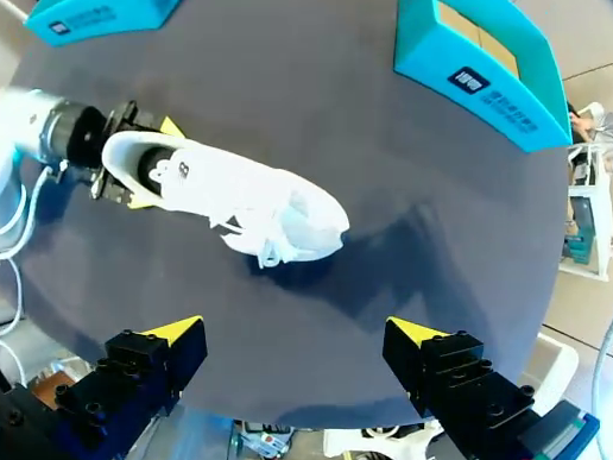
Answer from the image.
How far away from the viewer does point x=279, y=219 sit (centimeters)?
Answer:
Roughly 24.2cm.
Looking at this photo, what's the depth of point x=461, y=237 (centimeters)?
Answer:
Roughly 36.6cm.
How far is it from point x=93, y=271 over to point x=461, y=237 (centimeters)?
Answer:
Roughly 61.5cm.
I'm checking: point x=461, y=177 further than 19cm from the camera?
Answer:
Yep.
